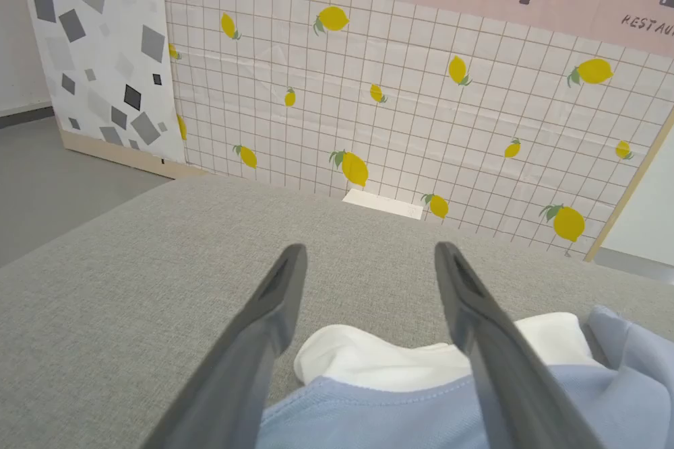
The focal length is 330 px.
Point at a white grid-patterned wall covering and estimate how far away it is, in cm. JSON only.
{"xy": [429, 139], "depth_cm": 85.9}
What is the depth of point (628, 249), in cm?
103.1
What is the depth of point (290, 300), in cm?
9.2
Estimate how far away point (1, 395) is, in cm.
18.0
